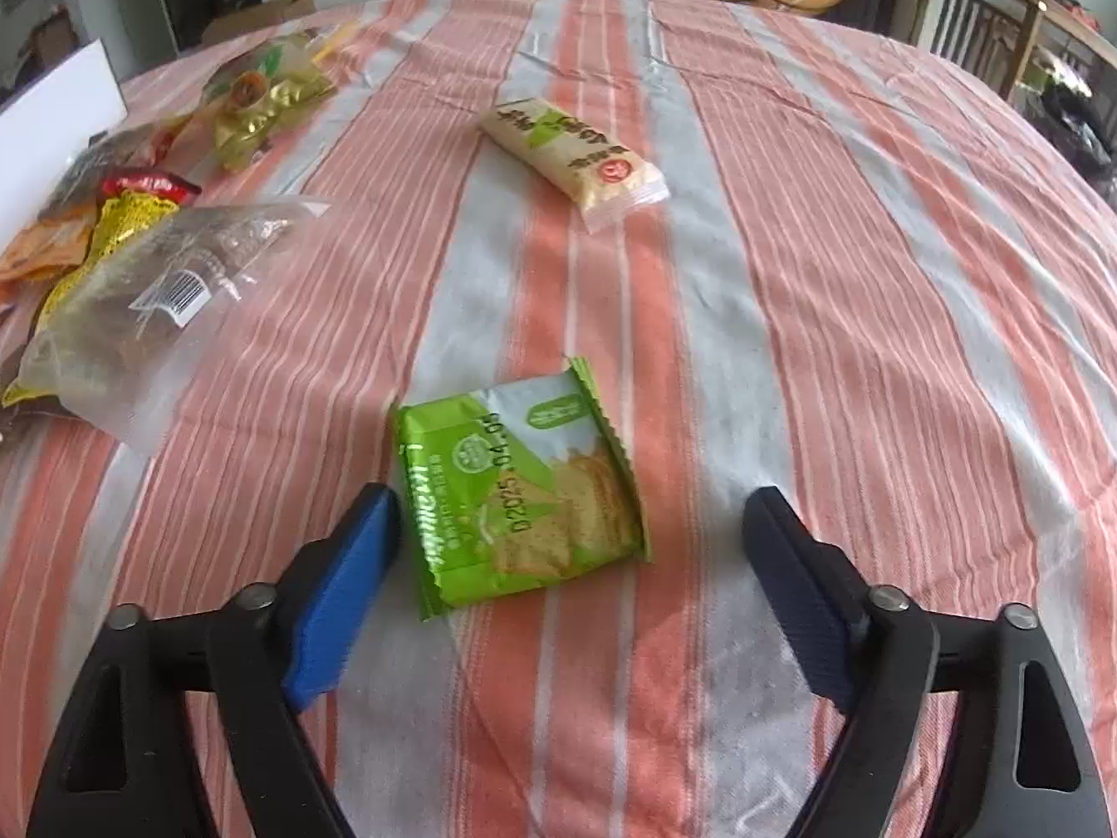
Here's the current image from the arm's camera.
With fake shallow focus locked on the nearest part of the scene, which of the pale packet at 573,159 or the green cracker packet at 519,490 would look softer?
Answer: the pale packet
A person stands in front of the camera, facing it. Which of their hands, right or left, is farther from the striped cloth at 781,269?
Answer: right
